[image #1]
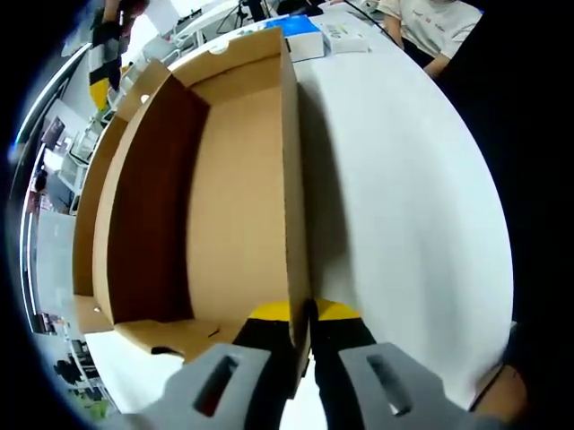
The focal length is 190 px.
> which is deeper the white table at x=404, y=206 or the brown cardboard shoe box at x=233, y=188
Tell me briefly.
The brown cardboard shoe box lies farther out.
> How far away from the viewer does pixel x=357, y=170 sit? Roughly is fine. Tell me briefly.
Pixel x=357, y=170 sits about 167 millimetres away.
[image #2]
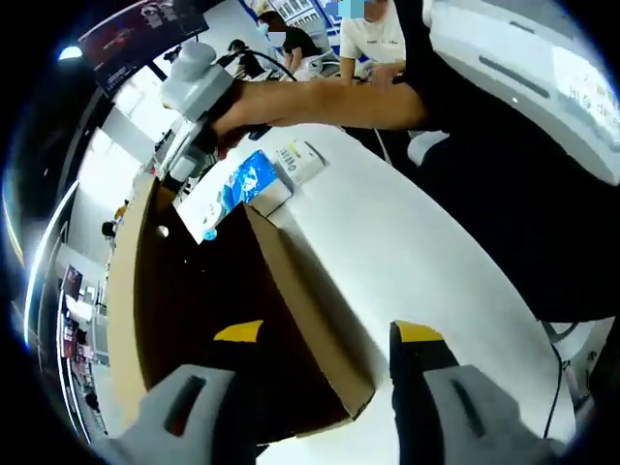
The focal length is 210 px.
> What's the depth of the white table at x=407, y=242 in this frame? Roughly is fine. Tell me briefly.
I'd estimate 245 millimetres.
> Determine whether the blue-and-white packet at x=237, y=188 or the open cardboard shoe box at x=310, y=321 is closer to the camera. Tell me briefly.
The open cardboard shoe box is the nearer one.
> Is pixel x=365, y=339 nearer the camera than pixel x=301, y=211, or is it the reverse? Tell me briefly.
Pixel x=365, y=339, by the look of it.
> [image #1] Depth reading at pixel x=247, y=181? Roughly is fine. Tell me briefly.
About 181 millimetres.
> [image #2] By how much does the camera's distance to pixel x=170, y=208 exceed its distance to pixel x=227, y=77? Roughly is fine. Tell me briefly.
69 millimetres more distance.
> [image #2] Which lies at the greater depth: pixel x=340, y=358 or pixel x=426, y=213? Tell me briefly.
Probably pixel x=426, y=213.
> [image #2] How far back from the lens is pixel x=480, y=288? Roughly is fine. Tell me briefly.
It's about 181 millimetres away.
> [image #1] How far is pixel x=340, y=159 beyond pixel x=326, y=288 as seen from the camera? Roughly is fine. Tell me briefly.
Something like 25 millimetres.
